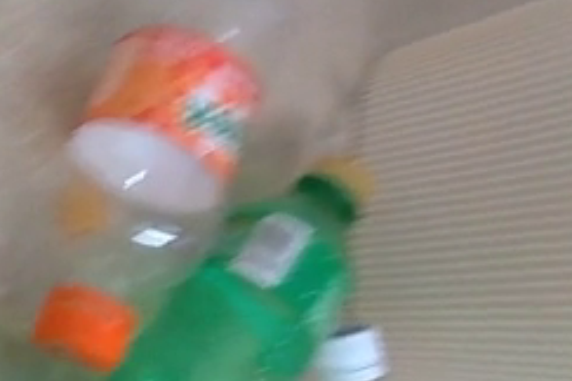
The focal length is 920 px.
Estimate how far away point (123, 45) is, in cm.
33.1
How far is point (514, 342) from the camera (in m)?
0.40
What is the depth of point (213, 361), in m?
0.32
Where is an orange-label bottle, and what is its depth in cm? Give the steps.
Pixel: (175, 81)
Endpoints: (109, 62), (246, 119)
Size in the image = sqrt((246 - 109)^2 + (119 - 62)^2) = 148 px
Real size ≈ 5.2 cm
Distance from the camera = focal length * real size / size in the image = 920 * 5.2 / 148 = 32.3 cm
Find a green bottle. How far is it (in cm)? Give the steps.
Pixel: (205, 375)
Endpoints: (200, 265), (315, 347)
Size in the image = sqrt((315 - 200)^2 + (347 - 265)^2) = 141 px
Real size ≈ 5.3 cm
Distance from the camera = focal length * real size / size in the image = 920 * 5.3 / 141 = 34.6 cm
